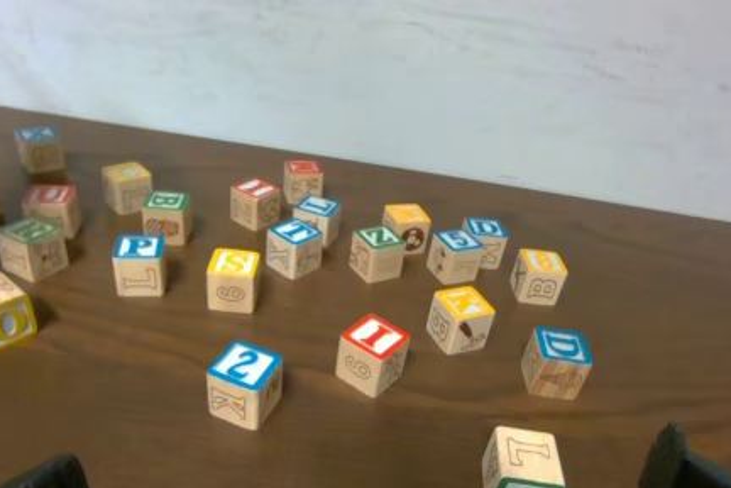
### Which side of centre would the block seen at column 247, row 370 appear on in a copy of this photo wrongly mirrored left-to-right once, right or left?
right

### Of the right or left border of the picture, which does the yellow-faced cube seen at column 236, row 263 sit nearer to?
left

